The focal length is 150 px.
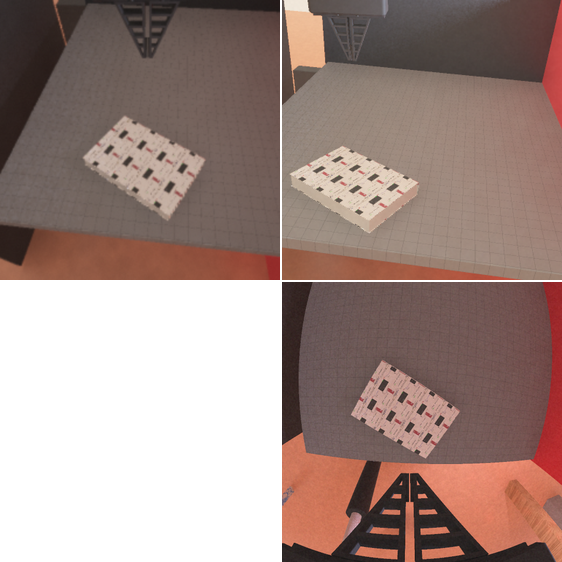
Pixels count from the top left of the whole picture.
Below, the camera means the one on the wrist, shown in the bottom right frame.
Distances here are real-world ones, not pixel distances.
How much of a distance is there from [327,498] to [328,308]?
1.604 meters

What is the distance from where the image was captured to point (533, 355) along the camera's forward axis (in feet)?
1.344

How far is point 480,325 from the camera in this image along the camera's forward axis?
370 millimetres

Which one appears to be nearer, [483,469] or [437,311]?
[437,311]

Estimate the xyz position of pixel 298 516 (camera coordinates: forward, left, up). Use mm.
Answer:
(1298, 1610, -1278)

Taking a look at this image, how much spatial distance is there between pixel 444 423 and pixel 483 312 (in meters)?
0.359

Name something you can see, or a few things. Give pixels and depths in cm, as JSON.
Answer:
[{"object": "book", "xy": [404, 410], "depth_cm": 38.3}]

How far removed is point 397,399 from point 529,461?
165.7cm

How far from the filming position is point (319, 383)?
367 mm

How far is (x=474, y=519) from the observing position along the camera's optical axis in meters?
1.504

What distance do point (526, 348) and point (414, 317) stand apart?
1.245 feet

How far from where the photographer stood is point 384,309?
1.094 feet

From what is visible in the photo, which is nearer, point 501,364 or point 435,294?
point 435,294

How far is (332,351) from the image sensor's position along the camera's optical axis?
1.141ft

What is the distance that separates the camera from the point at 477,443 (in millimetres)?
471

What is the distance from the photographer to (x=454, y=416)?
402mm

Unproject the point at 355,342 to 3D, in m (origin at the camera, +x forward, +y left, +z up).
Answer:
(0.350, 0.174, 0.217)
